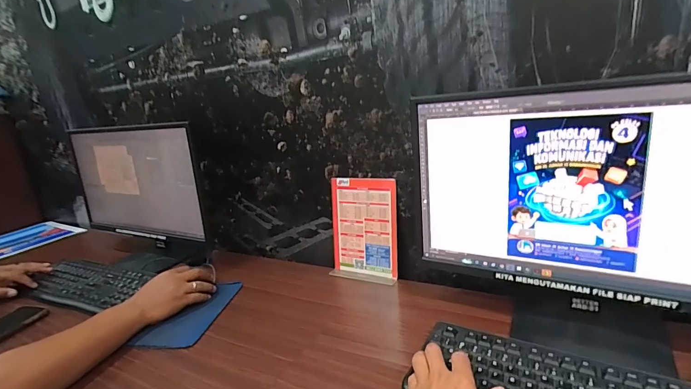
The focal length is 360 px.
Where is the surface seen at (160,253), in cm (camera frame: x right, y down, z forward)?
(-50.9, 16.3, 98.2)

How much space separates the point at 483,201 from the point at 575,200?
0.390ft

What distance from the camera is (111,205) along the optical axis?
994 millimetres

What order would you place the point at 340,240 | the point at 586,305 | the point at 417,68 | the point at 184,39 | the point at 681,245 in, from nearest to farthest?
1. the point at 681,245
2. the point at 586,305
3. the point at 417,68
4. the point at 340,240
5. the point at 184,39

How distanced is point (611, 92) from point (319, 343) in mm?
532

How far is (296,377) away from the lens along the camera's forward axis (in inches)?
19.86

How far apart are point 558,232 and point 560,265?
5.0 centimetres

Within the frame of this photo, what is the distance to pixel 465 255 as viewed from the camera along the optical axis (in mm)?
590

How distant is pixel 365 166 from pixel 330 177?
0.093 m

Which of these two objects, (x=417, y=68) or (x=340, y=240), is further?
(x=340, y=240)

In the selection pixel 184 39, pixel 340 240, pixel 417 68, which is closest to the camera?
pixel 417 68

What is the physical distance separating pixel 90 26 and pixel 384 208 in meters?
1.051

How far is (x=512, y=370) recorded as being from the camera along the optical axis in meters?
0.457

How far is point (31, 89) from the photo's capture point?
135.4 cm

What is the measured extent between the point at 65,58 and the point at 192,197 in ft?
2.718

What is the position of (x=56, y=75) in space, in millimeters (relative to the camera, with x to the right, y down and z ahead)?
(-1024, -419, 1250)

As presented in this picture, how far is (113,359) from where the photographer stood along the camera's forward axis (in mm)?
580

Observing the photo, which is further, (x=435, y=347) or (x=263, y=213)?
(x=263, y=213)

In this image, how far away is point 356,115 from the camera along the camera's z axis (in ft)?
2.387

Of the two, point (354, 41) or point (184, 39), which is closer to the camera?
point (354, 41)

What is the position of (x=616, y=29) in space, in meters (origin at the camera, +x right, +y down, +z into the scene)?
(0.383, -0.233, 0.505)

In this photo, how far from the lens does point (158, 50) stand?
3.094 feet

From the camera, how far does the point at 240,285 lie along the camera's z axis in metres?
0.790
